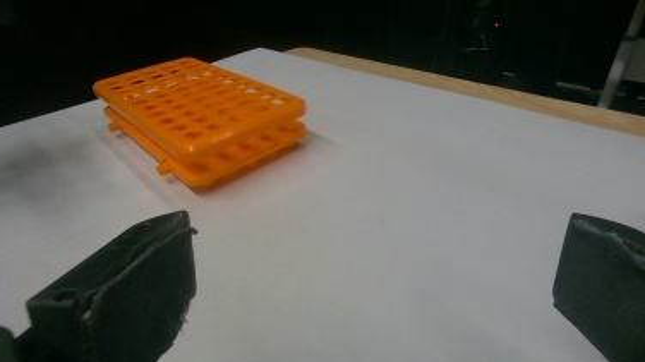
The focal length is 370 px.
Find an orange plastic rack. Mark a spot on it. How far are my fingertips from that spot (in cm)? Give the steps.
Where the fingertips would meet: at (365, 227), depth ≈ 11.2 cm
Orange plastic rack: at (211, 120), depth ≈ 31.7 cm
Forward = object depth - fingertip depth = 31.7 - 11.2 = 20.5 cm
Right of the fingertips ≈ -11.4 cm
Down from the fingertips ≈ -7.9 cm
Straight-line distance = √(forward² + right² + down²) = √(20.5² + (-11.4)² + (-7.9)²) = 24.8 cm
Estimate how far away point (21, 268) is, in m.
0.259
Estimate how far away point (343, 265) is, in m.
0.240
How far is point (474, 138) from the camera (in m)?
0.357
